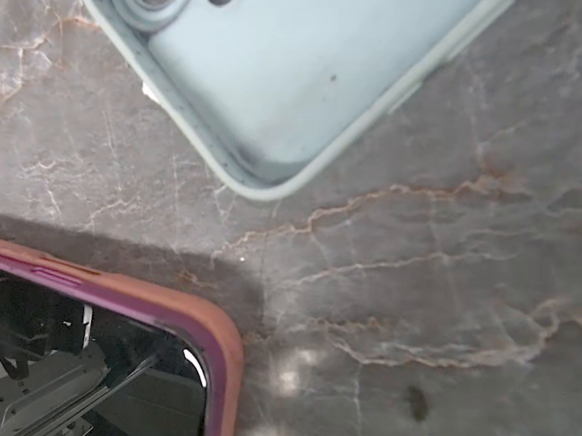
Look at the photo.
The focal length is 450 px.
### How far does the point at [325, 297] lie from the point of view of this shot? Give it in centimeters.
10.4 centimeters.

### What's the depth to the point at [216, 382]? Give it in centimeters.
9.4 centimeters.

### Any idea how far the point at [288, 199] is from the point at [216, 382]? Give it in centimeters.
4.1 centimeters.

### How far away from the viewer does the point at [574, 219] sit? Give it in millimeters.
92 millimeters.

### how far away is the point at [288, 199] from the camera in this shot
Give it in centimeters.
10.4 centimeters.

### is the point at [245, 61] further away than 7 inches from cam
No.

